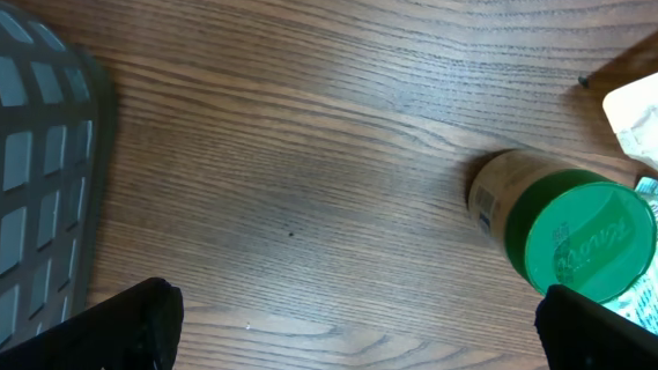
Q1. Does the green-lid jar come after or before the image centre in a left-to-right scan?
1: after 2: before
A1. 1

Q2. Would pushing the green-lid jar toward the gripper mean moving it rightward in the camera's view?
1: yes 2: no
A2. 2

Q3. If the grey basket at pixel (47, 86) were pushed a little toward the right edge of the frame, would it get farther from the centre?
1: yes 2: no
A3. 2

